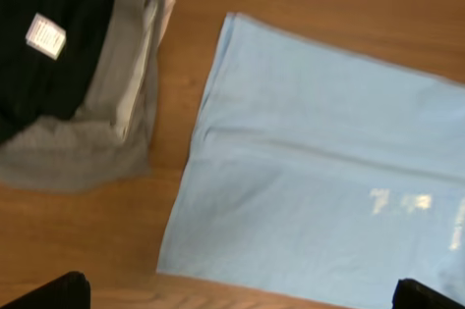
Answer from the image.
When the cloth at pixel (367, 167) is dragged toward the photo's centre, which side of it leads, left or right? Left
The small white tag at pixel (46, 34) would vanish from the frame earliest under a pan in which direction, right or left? Right
